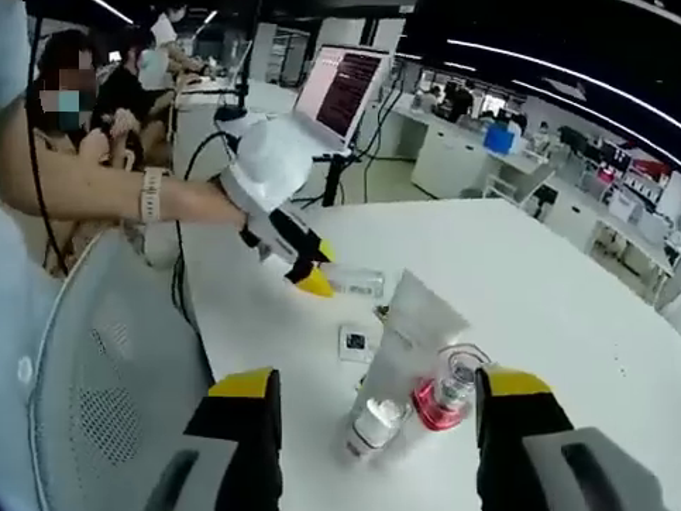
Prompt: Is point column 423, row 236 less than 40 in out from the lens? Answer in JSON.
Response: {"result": true}

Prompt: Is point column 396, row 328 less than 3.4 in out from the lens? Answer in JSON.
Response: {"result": false}

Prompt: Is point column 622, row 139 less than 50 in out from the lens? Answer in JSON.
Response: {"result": false}

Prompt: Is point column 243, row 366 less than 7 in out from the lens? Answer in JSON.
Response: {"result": false}

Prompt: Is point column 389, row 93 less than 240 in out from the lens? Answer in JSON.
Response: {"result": true}

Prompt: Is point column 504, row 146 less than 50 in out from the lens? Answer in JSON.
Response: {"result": false}

